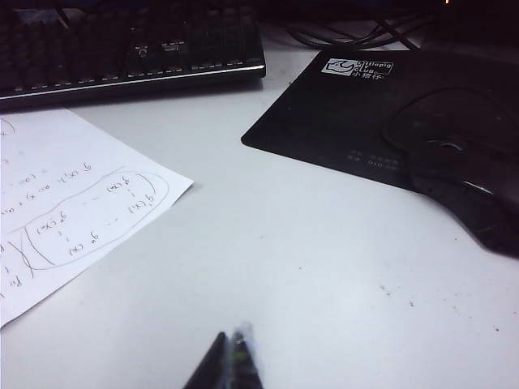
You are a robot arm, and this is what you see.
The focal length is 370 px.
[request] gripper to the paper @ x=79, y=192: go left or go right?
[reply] That's left.
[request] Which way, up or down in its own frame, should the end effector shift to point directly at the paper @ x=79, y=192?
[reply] You'd move down.
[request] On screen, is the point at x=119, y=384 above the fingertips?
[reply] No.
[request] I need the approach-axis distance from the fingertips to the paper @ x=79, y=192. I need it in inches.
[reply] It's 7.2in.
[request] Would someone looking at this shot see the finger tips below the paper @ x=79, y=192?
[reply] Yes.
